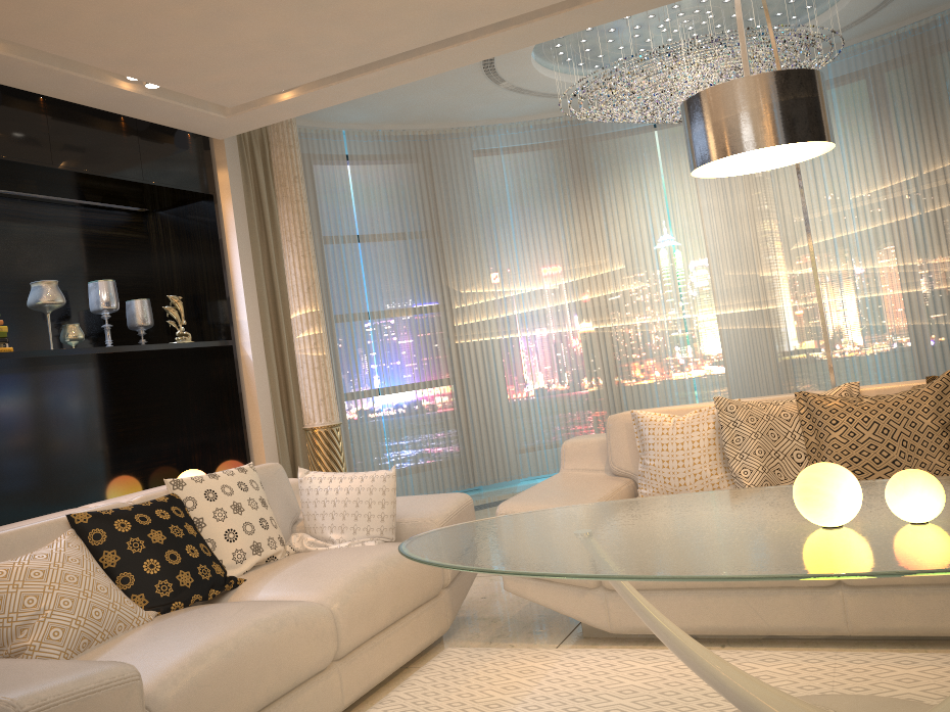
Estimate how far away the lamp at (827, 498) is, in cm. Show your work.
Edges: (792, 495), (862, 495)
True size ≈ 15.8 cm
Apparent size = 862 - 792 = 70 px
Focal length ≈ 910 px
Depth = focal length × true size / apparent size = 910 × 15.8 / 70 = 205.4 cm
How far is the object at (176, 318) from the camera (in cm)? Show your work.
Edges: (169, 294), (182, 342)
True size ≈ 28.9 cm
Apparent size = √((182 - 169)² + (342 - 294)²) = 50 px
Depth = focal length × true size / apparent size = 910 × 28.9 / 50 = 526.0 cm
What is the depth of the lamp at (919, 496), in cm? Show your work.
Edges: (884, 496), (945, 496)
True size ≈ 13.3 cm
Apparent size = 945 - 884 = 61 px
Depth = focal length × true size / apparent size = 910 × 13.3 / 61 = 198.4 cm
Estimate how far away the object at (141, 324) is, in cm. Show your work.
Edges: (137, 298), (143, 344)
True size ≈ 27.5 cm
Apparent size = √((143 - 137)² + (344 - 298)²) = 46 px
Depth = focal length × true size / apparent size = 910 × 27.5 / 46 = 544.0 cm
